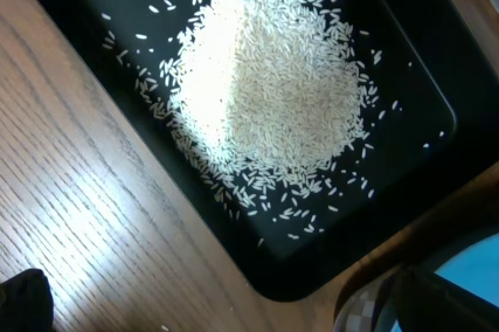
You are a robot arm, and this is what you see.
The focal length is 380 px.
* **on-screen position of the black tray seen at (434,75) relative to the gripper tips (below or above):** above
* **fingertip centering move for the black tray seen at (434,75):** right 0.145 m, up 0.008 m
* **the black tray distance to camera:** 0.255 m
